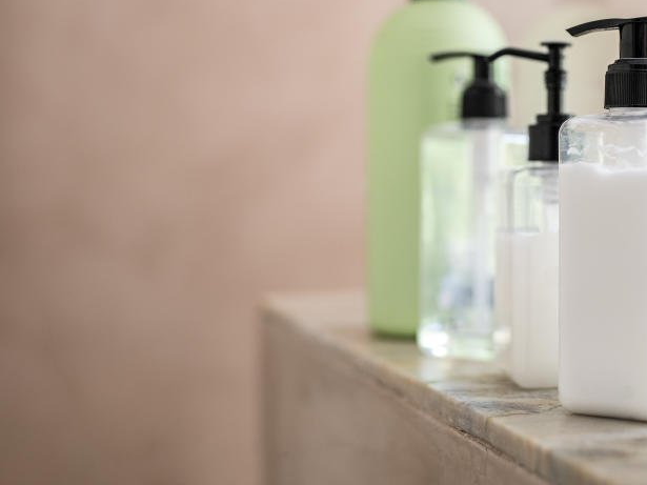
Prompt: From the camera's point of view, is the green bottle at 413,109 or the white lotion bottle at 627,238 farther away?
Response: the green bottle

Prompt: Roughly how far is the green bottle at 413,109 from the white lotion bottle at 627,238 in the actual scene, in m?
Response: ~0.296 metres

